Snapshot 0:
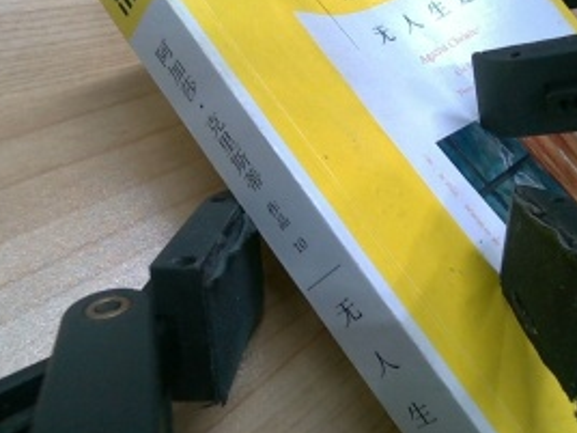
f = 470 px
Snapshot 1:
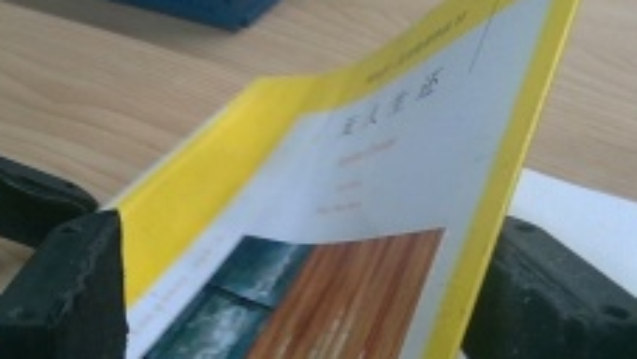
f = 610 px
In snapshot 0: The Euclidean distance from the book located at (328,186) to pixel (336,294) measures 19mm.
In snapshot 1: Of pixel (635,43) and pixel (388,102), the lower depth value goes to pixel (388,102).
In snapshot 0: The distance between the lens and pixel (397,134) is 104mm.
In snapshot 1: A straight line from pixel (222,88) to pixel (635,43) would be 156mm long.
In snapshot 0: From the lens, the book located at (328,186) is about 85mm away.
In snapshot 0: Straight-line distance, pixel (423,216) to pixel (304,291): 30mm.
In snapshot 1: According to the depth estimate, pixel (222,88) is 256mm from the camera.
